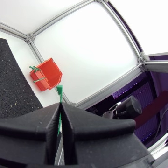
[request] Not the pixel distance, the real one: how far is the red box at pixel (48, 74) from point (7, 97) in cm? Digits only.
[reply] 46.1
[request] How much is the distance from point (142, 133) to point (138, 111) in cm? Digits only.
[reply] 327.8
[request] If I'm looking through this camera, how far away is point (142, 133) in cm? Digits only.
[reply] 263.3
[request] Depth to point (138, 111), please. Measure in cm. Digits only.
[reply] 23.4
